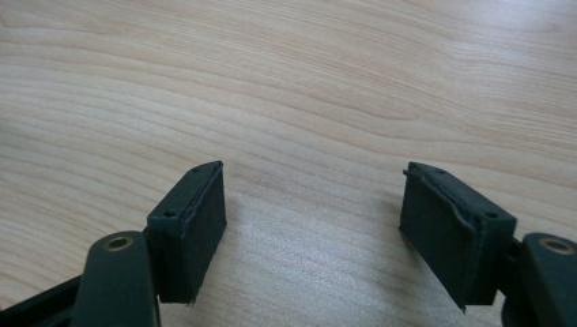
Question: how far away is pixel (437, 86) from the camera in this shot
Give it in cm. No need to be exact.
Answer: about 14cm

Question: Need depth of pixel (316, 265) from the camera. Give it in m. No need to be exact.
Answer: about 0.10m

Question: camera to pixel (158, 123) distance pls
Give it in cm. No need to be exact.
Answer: about 13cm

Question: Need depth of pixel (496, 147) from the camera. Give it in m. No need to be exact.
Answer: about 0.12m

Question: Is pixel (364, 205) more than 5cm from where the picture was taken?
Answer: yes

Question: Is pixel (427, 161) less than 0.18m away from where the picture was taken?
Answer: yes

